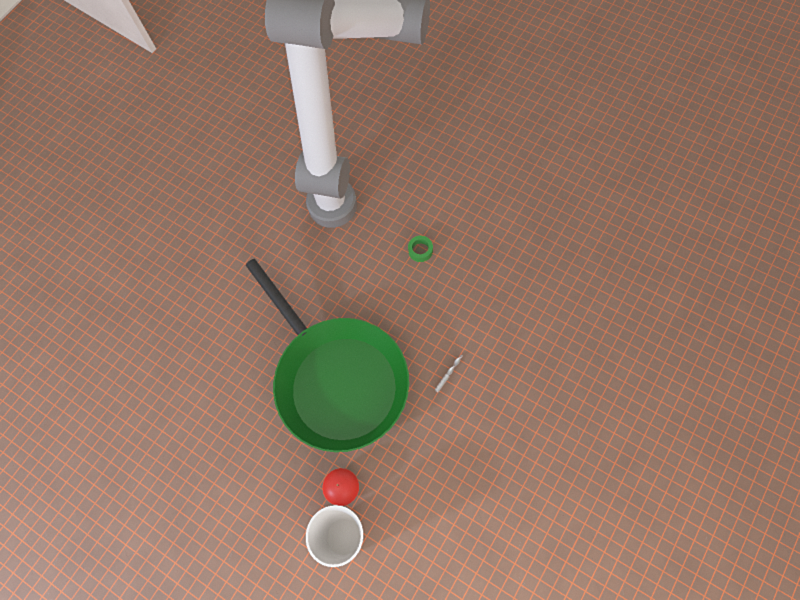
Q1. Could you work out the distance between the pan at (336, 378) and the cup at (334, 536), in m?
A1. 0.27

Q2. Could you work out the distance between the surface at (247, 8) and the surface at (154, 171), in m?
A2. 0.46

Q3. Could you work out the distance between the surface at (302, 177) and the surface at (492, 114), in m?
A3. 0.45

Q4. Could you work out the distance between the surface at (282, 376) and the surface at (20, 118), in m?
A4. 0.88

Q5. Next: the cup at (334, 536) or the surface at (247, 8), which is closer to the camera?
A5. cup at (334, 536)

Q6. Does the surface at (282, 376) sit beyond the 2m mark from the camera?
A6. No

